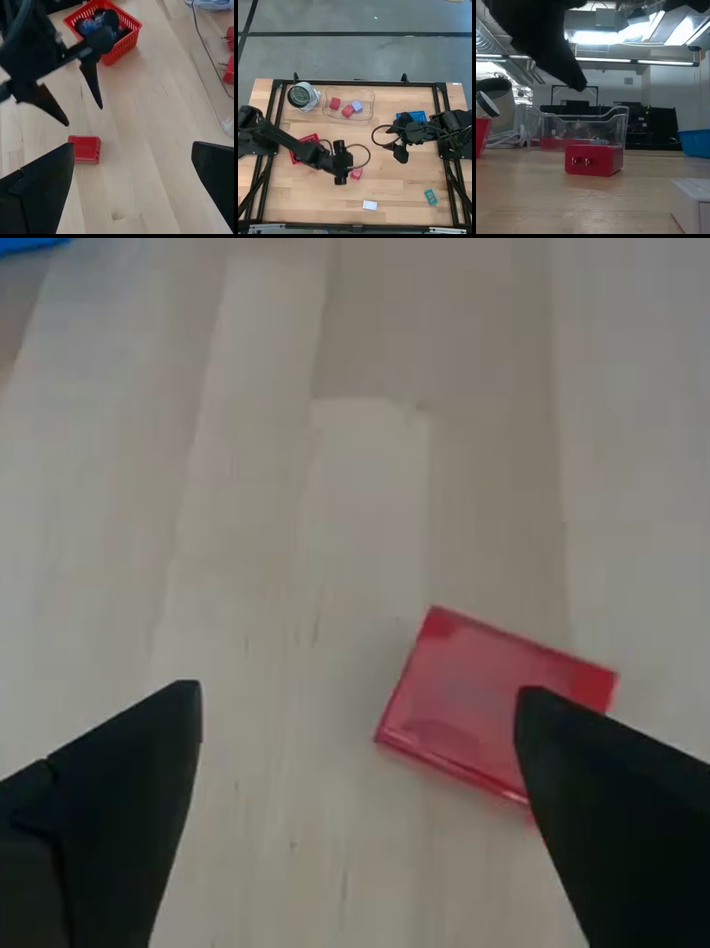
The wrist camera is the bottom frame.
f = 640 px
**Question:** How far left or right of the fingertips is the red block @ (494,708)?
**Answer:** Right: 1.8 inches.

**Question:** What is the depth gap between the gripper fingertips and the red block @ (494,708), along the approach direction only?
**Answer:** 2.3 inches.

